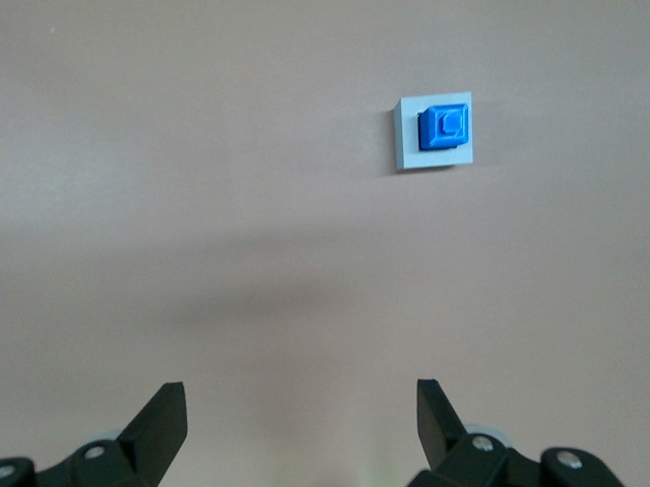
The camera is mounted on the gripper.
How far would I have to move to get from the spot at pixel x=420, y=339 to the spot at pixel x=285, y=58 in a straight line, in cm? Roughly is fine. 48 centimetres
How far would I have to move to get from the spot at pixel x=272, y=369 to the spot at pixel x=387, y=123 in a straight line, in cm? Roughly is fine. 44 centimetres
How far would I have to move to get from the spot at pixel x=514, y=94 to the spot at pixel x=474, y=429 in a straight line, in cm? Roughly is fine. 54 centimetres
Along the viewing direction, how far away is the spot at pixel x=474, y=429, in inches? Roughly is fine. 26 inches
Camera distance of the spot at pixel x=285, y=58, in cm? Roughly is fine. 58 centimetres
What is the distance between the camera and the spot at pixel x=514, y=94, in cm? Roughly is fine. 57 centimetres
